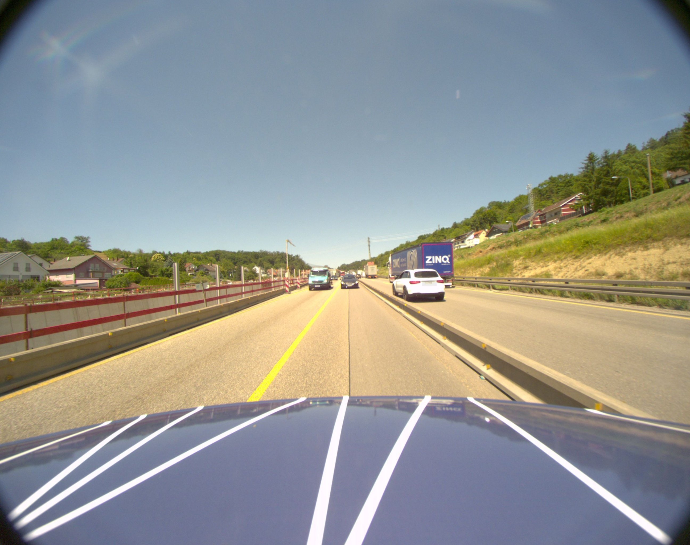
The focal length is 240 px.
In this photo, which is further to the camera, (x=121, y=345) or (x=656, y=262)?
(x=656, y=262)

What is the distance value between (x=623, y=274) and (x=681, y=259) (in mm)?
1917

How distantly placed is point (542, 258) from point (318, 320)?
21.0 metres

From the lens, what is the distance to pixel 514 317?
816 centimetres

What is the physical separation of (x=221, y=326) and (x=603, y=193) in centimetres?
7128

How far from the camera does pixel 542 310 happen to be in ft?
30.1

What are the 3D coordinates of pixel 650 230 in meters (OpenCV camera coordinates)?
(17.54, -2.57, 13.96)

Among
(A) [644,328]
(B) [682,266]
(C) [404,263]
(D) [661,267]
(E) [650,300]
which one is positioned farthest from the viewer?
(C) [404,263]

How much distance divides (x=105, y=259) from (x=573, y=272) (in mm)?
112323

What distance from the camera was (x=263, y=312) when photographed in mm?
11489

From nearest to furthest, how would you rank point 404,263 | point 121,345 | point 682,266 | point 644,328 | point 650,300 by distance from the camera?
point 121,345
point 644,328
point 650,300
point 682,266
point 404,263

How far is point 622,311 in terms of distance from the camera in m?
8.14

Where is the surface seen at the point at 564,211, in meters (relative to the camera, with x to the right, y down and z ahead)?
(64.62, -18.78, 71.73)

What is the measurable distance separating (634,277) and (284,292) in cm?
2202

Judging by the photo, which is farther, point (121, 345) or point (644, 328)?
point (644, 328)

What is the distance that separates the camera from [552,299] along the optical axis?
1161 cm

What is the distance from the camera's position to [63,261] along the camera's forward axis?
75221 millimetres

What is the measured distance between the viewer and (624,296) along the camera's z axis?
28.3ft

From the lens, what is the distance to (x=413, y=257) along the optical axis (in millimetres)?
22472

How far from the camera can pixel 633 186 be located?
43.8 metres

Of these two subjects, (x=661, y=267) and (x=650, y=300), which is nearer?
(x=650, y=300)

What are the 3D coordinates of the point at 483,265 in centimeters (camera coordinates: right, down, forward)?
(1577, -107, 2792)

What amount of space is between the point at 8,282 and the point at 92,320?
49279 millimetres
